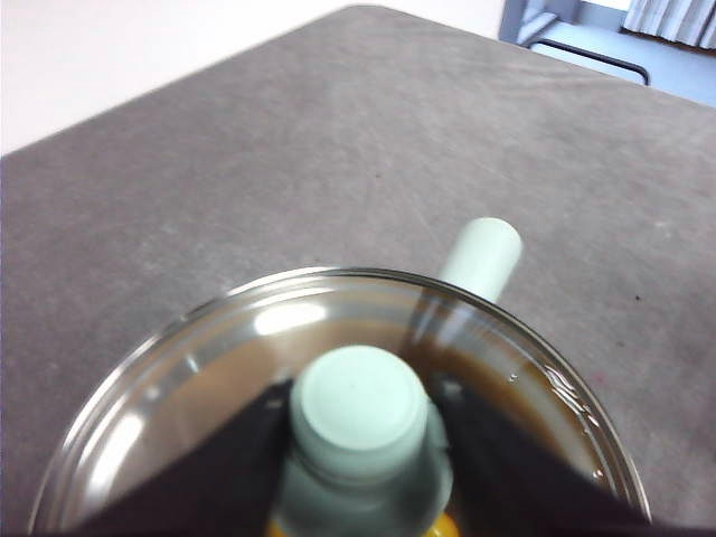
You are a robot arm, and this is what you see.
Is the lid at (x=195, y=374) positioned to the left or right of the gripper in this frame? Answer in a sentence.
To bring the tool in line with the lid at (x=195, y=374), nudge it left.
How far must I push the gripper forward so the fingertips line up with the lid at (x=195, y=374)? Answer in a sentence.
The forward offset of the lid at (x=195, y=374) from the gripper's fingertips along the gripper's pointing direction is 4.3 centimetres.
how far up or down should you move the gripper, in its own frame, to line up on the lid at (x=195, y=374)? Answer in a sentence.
In the tool frame, the vertical correction needed to align with the lid at (x=195, y=374) is 2.2 centimetres down.
